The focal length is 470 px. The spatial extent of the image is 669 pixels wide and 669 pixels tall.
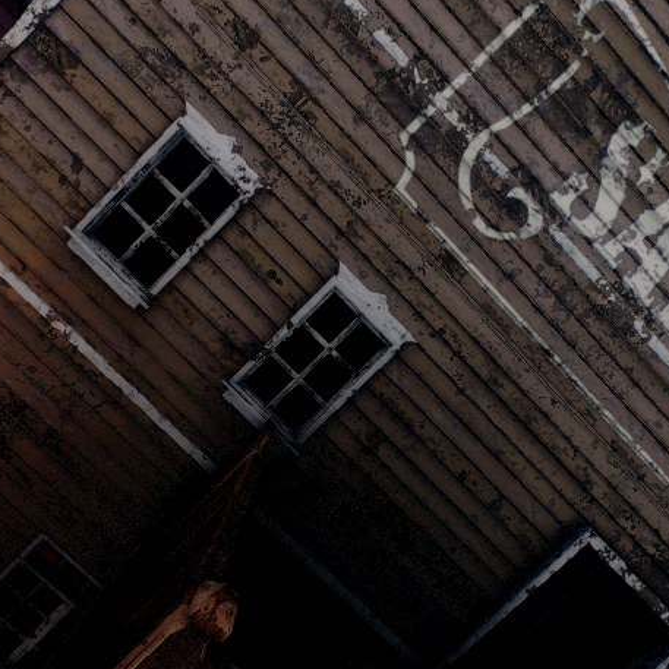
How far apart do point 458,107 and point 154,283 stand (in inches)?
130

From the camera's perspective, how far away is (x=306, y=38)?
4428mm

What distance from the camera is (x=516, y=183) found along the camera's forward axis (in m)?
4.55

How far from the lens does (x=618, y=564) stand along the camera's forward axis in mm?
4663

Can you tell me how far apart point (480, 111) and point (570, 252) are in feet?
5.14

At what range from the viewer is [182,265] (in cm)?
445

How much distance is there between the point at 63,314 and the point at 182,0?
304 cm

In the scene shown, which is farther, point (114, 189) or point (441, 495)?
point (441, 495)

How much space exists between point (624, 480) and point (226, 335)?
4.28m

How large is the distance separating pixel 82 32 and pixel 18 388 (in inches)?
131

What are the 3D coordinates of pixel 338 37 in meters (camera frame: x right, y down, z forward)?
(0.04, -2.68, 4.44)

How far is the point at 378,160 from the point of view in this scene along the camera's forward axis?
177 inches

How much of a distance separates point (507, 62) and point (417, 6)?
954 mm

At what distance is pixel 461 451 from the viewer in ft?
15.3

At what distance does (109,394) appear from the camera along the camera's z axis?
14.8 feet

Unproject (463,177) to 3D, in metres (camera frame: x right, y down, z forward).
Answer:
(1.21, -1.46, 4.54)

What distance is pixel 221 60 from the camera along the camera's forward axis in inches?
173

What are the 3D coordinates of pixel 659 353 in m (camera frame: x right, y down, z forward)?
(3.22, 0.21, 4.68)

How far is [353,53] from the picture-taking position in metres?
4.45
